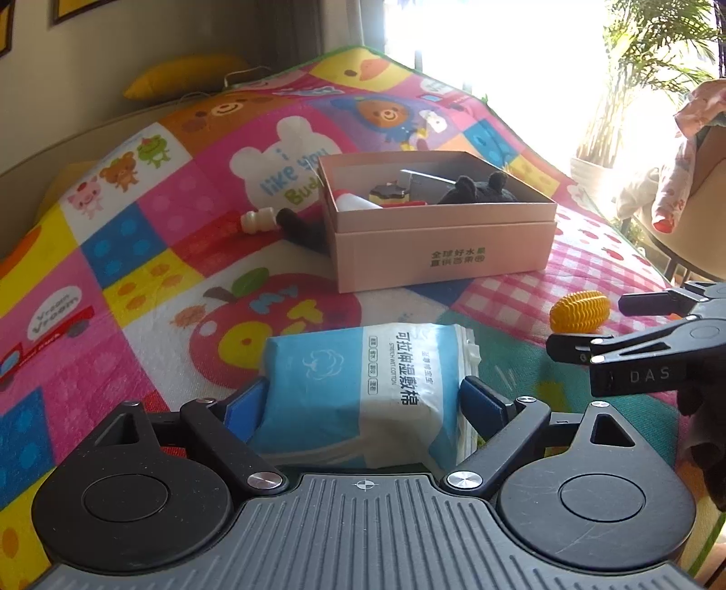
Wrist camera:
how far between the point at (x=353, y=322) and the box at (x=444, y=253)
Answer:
4 inches
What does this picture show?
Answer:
A black gripper is positioned around a blue and white package on a colourful cartoon mat, with an open pink box behind it.
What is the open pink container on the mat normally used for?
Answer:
Holding or storing items
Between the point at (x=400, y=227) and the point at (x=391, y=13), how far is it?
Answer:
60 inches
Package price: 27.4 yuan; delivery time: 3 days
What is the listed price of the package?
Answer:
27.4 yuan
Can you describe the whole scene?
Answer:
A colourful mat printed with cartoon animals and fruit is spread out in a room with bright light coming from behind. A blue and white package, an open pink box holding several items and a bumpy yellow object rest on it. Black gripper jaws are in the foreground, another black gripper is on the right, and a green plant stands in the background.
